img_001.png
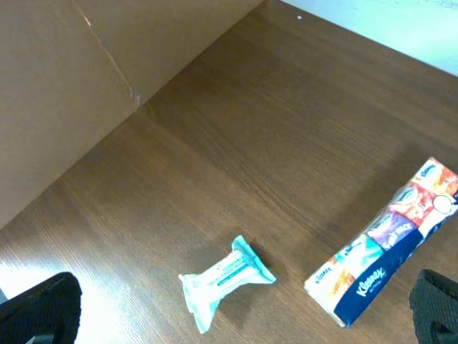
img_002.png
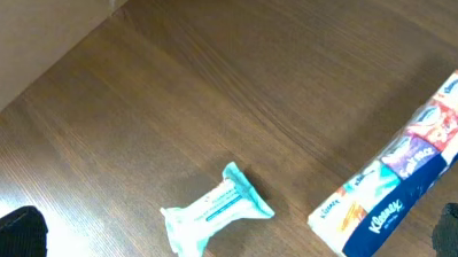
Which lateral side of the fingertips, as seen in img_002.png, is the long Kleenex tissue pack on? Right.
